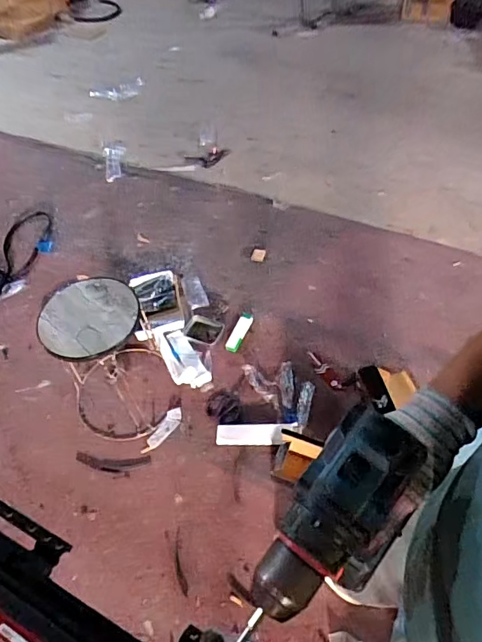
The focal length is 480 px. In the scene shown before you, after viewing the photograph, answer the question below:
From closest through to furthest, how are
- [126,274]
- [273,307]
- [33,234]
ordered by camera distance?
1. [273,307]
2. [126,274]
3. [33,234]

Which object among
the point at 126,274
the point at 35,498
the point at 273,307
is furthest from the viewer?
the point at 126,274

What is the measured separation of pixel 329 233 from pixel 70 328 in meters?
1.377

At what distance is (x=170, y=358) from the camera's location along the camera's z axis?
5.946 ft

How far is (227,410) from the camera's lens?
1.711 m

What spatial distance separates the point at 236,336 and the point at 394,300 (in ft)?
2.241

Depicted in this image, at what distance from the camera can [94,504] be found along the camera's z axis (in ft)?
4.998

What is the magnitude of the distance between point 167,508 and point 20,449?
59.3 centimetres

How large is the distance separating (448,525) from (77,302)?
4.313 feet

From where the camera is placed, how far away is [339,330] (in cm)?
191.4

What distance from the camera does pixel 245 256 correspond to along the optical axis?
2242mm

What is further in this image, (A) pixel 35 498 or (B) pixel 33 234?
(B) pixel 33 234

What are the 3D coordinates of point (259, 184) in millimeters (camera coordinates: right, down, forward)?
(104, -758, 2689)

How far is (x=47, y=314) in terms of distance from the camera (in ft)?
4.603

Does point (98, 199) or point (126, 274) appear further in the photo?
point (98, 199)

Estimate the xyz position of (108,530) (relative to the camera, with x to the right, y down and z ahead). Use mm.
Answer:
(-413, 652, 1475)

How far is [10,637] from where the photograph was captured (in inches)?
16.79

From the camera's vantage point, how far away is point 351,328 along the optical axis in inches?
75.10

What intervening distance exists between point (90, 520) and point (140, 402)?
427 millimetres

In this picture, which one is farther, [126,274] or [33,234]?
[33,234]

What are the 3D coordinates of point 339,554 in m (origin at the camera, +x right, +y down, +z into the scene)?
(0.060, 0.143, 0.290)

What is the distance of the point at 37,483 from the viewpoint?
62.52 inches

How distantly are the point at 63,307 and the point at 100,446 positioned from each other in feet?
1.736
